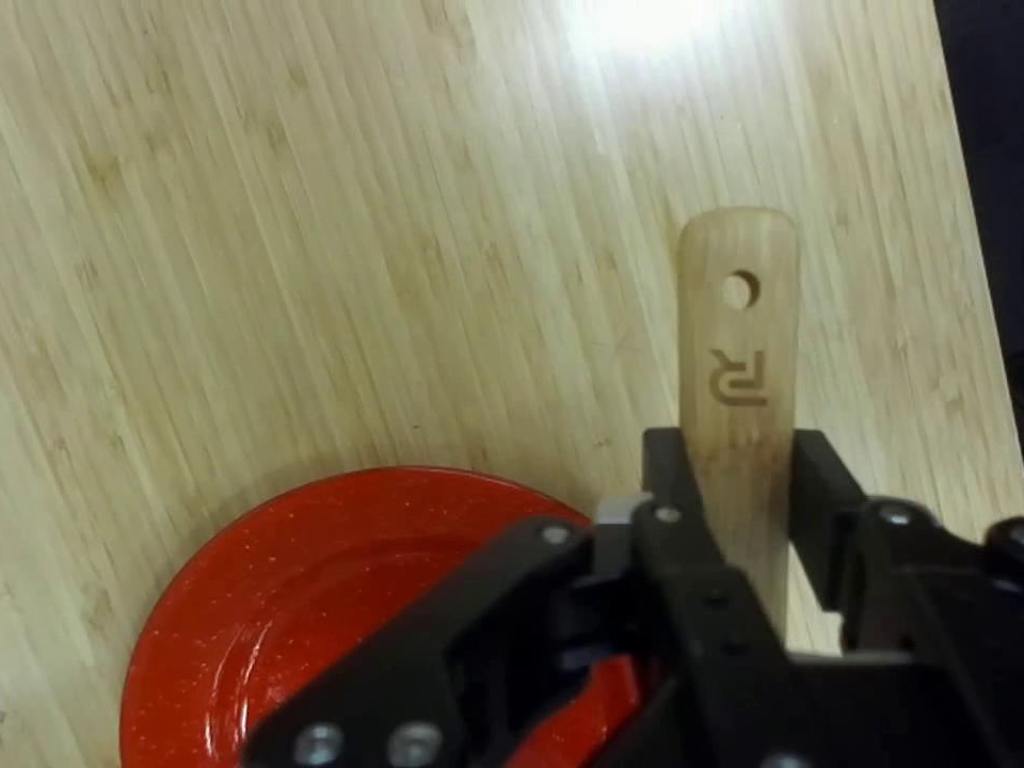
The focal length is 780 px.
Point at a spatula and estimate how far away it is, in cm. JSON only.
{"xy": [738, 428], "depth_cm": 16.0}
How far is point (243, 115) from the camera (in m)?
0.325
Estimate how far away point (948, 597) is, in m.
0.098
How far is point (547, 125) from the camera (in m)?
0.332
